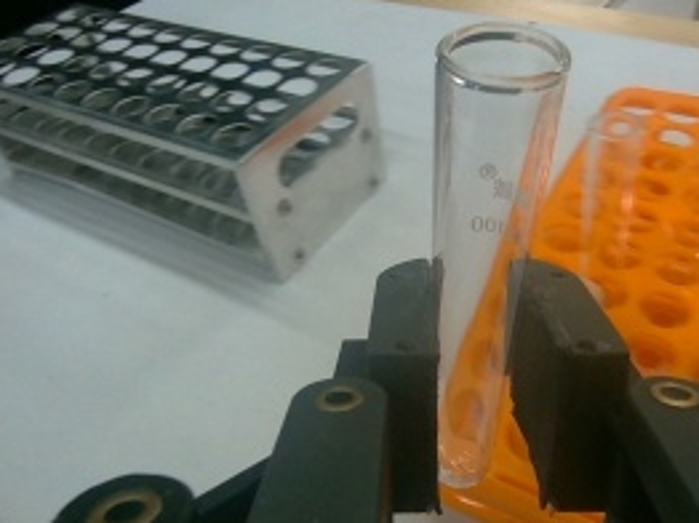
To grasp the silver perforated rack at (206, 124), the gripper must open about 0.110m.
